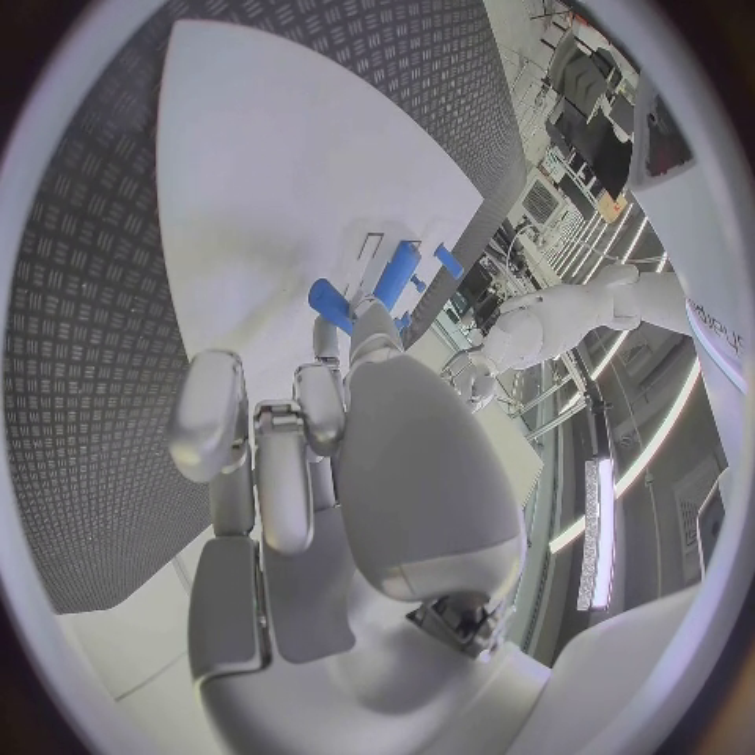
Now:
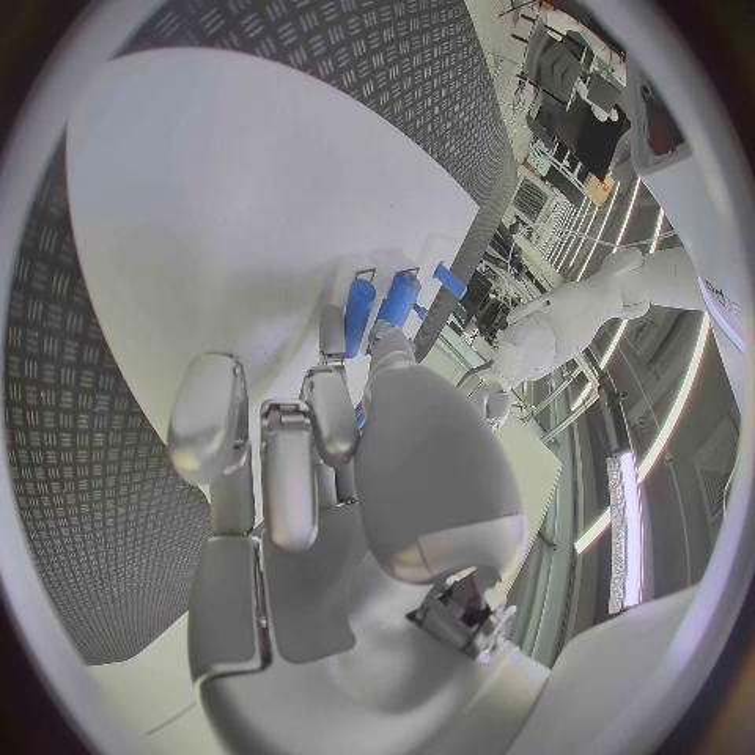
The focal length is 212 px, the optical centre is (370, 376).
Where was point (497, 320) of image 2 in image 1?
[494, 314]
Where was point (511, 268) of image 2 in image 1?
[512, 264]
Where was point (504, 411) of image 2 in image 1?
[488, 392]
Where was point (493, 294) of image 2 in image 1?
[492, 289]
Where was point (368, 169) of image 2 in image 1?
[384, 150]
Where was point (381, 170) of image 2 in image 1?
[394, 152]
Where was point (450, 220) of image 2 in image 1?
[453, 206]
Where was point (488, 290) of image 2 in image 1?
[488, 284]
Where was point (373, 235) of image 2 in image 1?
[382, 206]
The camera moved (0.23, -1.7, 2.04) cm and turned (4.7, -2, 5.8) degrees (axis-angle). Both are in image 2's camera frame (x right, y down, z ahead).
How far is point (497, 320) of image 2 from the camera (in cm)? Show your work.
Match in image 1: (494, 314)
Lens distortion: too large to triangulate
Depth by eye ~ 164.7 cm
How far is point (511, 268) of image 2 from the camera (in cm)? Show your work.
Match in image 1: (512, 264)
Lens distortion: too large to triangulate
Depth by eye ~ 64.2 cm
